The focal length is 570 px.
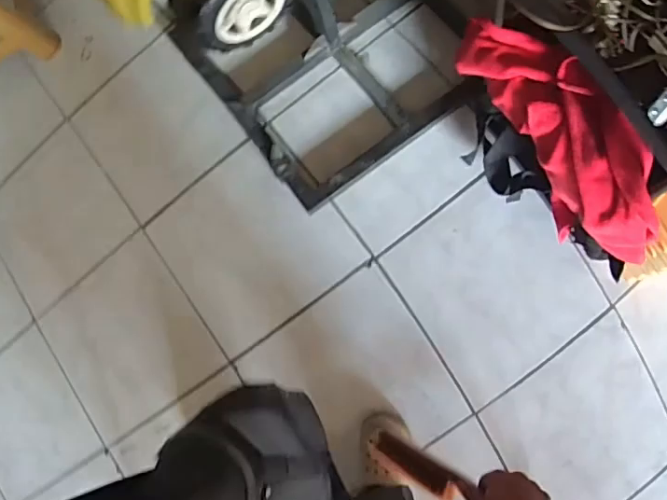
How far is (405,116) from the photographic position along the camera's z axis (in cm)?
126.9

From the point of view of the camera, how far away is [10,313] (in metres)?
1.341

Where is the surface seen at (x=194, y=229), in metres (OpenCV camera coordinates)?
(-0.319, -0.049, 1.297)

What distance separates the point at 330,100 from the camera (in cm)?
128.5

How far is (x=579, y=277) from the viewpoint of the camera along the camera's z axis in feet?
3.832

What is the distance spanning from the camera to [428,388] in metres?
1.202

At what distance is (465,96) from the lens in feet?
4.165

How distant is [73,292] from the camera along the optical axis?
132.4cm

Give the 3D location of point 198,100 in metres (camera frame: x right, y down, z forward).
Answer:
(-0.309, -0.367, 1.338)

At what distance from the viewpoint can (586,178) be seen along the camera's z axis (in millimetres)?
835

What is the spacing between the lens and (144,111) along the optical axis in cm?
135.1

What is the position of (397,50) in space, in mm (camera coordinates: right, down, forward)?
(176, -458, 1287)
